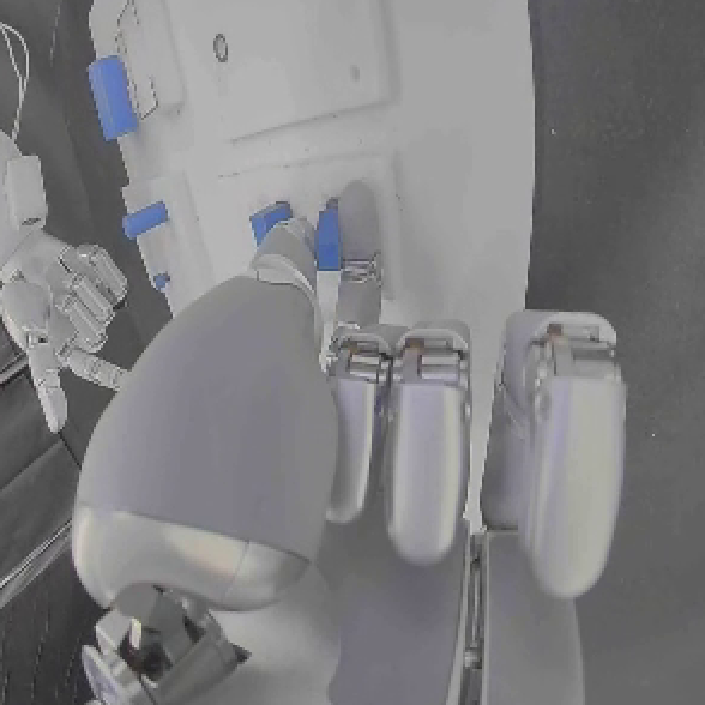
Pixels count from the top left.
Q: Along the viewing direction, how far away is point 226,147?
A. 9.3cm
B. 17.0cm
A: B. 17.0cm
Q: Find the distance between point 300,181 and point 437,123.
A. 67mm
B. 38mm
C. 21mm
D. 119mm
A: A. 67mm
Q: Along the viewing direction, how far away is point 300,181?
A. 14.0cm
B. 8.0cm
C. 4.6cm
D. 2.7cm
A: A. 14.0cm
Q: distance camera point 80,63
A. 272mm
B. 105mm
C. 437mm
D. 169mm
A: A. 272mm
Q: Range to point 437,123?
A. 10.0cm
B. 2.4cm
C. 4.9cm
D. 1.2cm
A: A. 10.0cm
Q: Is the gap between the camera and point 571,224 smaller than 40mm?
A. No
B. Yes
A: A. No
